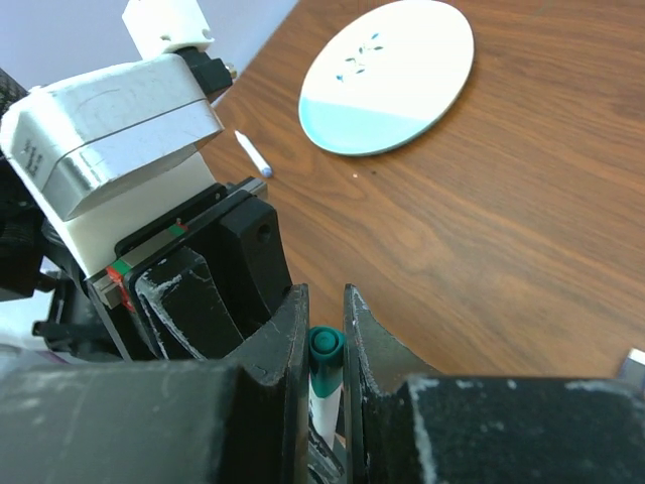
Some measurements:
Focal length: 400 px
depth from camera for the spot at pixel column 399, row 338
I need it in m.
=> Approximately 0.343 m
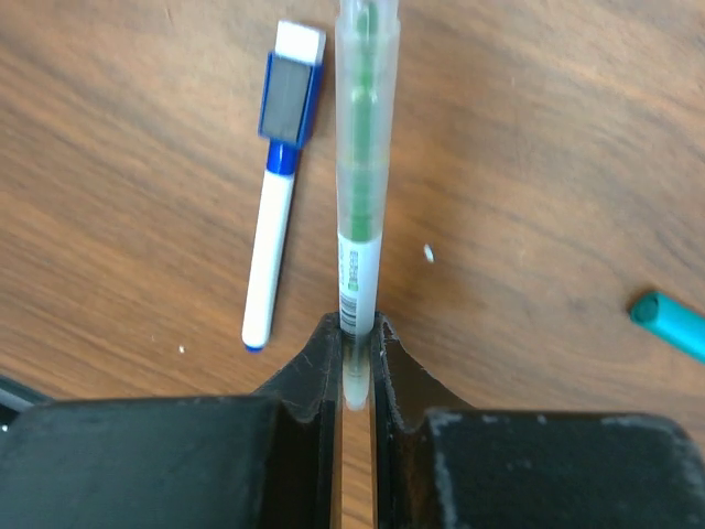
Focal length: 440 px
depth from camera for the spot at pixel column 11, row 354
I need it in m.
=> Approximately 0.199 m
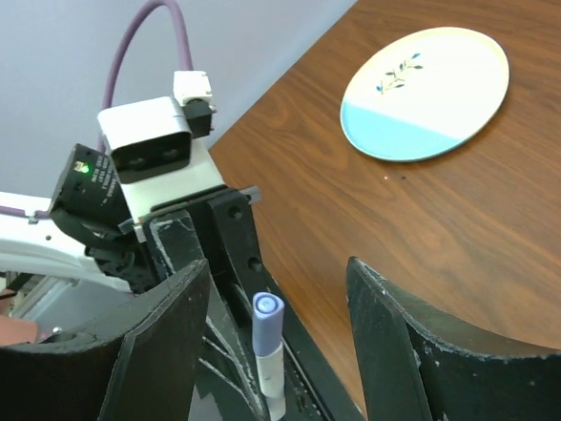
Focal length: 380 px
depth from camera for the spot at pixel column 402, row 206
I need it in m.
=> Approximately 0.443 m
